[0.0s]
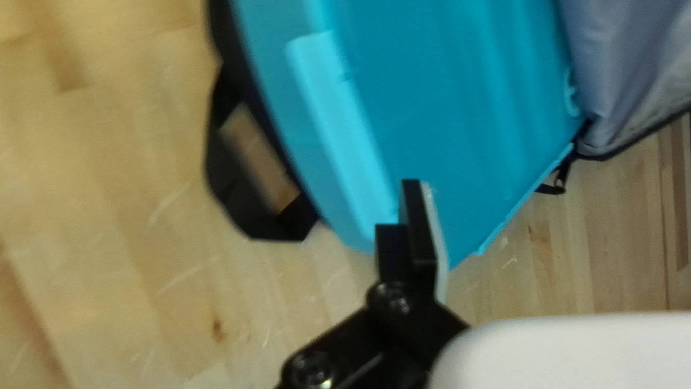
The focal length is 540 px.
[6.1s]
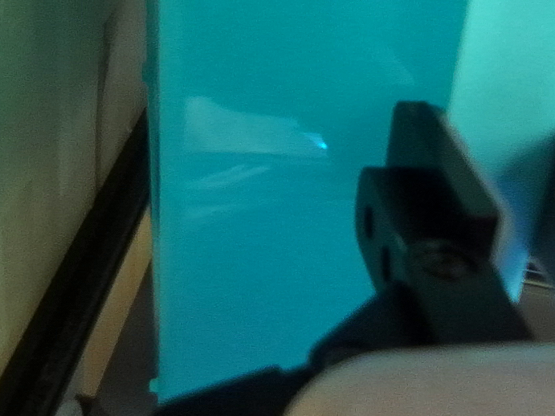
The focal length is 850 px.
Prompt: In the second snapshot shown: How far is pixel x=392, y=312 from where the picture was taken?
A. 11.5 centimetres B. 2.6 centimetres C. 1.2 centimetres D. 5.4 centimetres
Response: A.

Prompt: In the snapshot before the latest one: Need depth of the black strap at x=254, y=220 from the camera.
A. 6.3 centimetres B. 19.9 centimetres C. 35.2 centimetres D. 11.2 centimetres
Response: C.

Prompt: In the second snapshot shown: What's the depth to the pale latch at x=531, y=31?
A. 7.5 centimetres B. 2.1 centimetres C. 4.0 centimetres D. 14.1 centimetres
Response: D.

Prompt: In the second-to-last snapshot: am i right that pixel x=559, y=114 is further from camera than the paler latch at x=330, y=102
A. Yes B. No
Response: A.

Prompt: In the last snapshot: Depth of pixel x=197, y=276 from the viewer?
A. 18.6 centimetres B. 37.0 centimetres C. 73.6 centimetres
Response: A.

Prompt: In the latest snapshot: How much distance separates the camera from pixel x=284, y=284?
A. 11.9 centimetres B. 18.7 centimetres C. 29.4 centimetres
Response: B.

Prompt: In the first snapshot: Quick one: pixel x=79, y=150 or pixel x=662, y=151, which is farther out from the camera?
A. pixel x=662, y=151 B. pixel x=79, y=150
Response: A.

